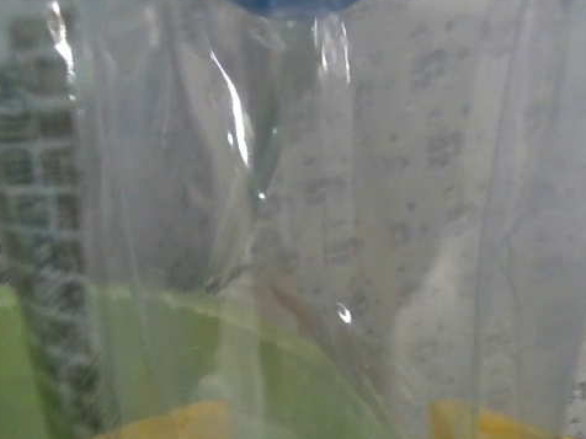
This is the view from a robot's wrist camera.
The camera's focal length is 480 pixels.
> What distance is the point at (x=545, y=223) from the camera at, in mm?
About 505 millimetres
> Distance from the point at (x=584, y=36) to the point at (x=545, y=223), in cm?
About 18.7 centimetres
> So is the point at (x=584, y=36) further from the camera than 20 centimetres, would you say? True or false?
True
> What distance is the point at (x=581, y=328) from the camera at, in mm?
About 539 millimetres
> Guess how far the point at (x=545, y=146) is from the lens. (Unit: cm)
About 47.5 centimetres
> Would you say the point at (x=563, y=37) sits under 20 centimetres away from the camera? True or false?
False
